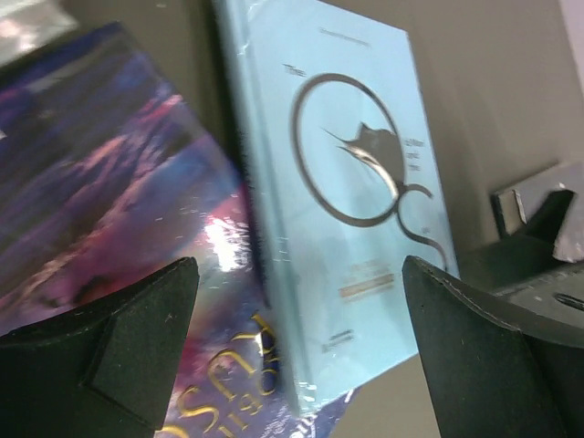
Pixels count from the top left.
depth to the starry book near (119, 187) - 5.6 inches
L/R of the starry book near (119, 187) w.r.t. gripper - left
